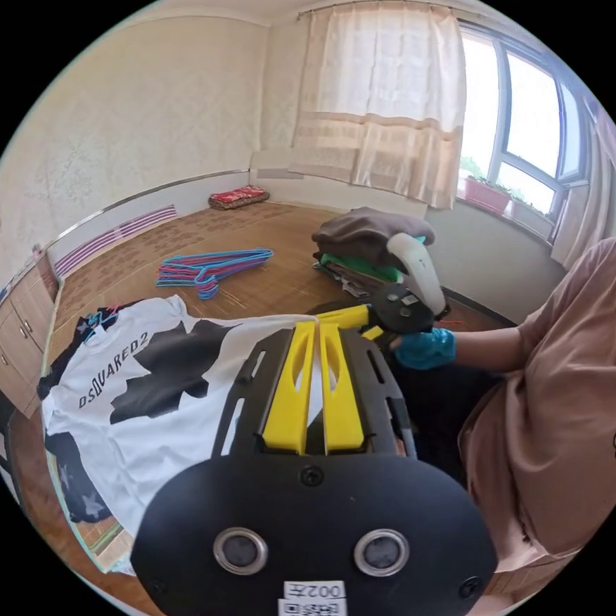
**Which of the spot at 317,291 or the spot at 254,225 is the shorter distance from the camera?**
spot at 317,291

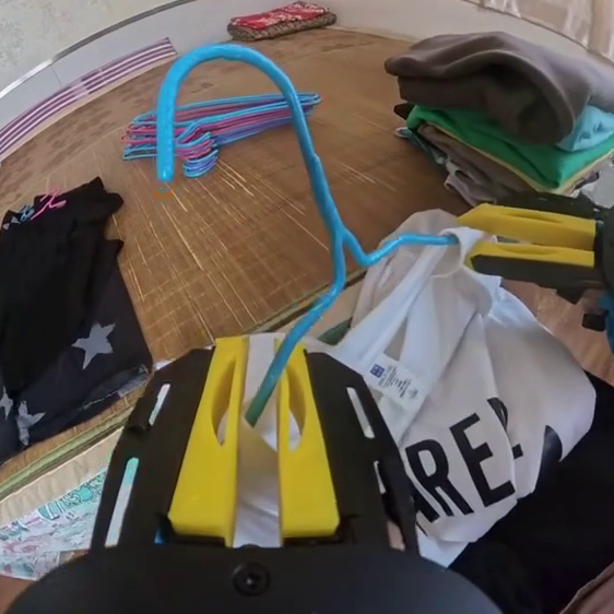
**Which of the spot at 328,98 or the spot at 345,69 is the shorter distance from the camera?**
spot at 328,98

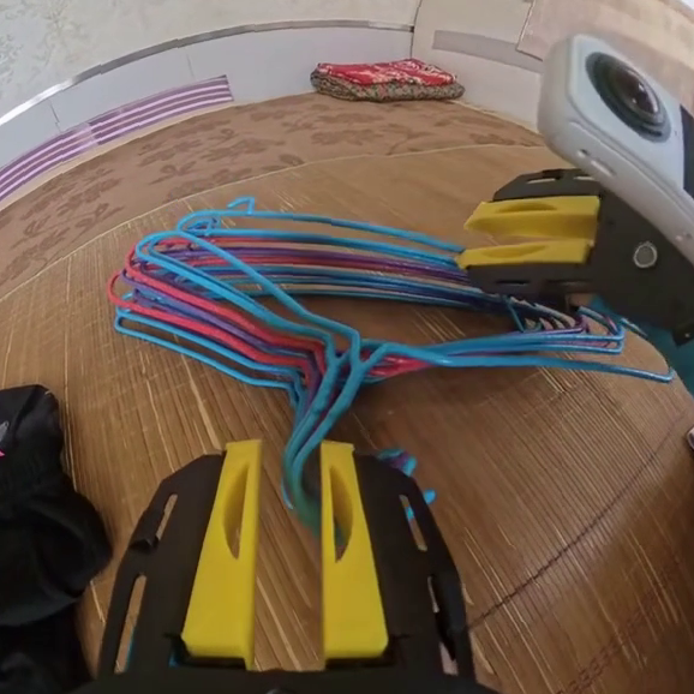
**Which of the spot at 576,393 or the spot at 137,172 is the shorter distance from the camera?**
spot at 576,393

